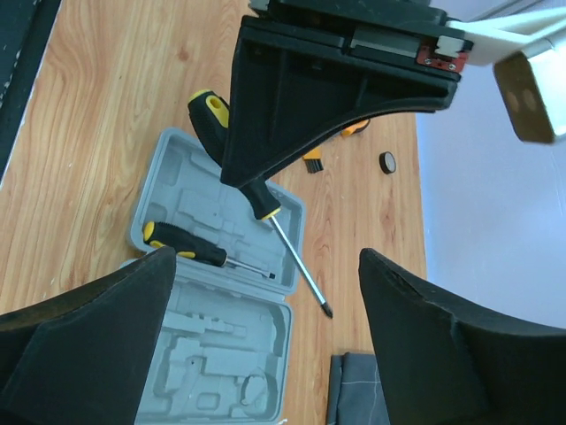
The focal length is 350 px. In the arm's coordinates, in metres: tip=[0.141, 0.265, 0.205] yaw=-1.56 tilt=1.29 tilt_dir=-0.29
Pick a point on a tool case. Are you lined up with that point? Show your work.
Tool case: pixel (221, 360)
Going straight down, the gripper lands at: (102, 281)
Offset right in the picture ≈ 0.109 m
Offset up in the picture ≈ -0.067 m
Picture right, in the arm's axes = (cos(yaw), sin(yaw)) = (cos(-1.56), sin(-1.56)) = (0.011, -1.000)
Picture up, in the arm's axes = (-sin(yaw), cos(yaw)) = (1.000, 0.011)
Move = offset right × picture right + offset up × picture up = 0.109 × (0.011, -1.000) + (-0.067) × (1.000, 0.011) = (-0.066, -0.110) m
Goal = tip + move = (0.141, 0.265) + (-0.066, -0.110) = (0.075, 0.155) m
Distance to move = √((-0.066)² + (-0.110)²) = 0.128 m
Lined up (within 0.02 m)? 0.128 ≥ 0.02, so no
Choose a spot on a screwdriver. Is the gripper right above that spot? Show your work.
Screwdriver: pixel (209, 112)
Going straight down, the gripper lands at: (102, 281)
Offset right in the picture ≈ -0.007 m (measured parallel to the ground, though from here the point appears right of the landing spot)
Offset up in the picture ≈ 0.085 m
Picture right, in the arm's axes = (cos(yaw), sin(yaw)) = (cos(-1.56), sin(-1.56)) = (0.011, -1.000)
Picture up, in the arm's axes = (-sin(yaw), cos(yaw)) = (1.000, 0.011)
Move = offset right × picture right + offset up × picture up = -0.007 × (0.011, -1.000) + 0.085 × (1.000, 0.011) = (0.085, 0.008) m
Goal = tip + move = (0.141, 0.265) + (0.085, 0.008) = (0.226, 0.273) m
Distance to move = √(0.085² + 0.008²) = 0.085 m
Lined up (within 0.02 m)? 0.085 ≥ 0.02, so no
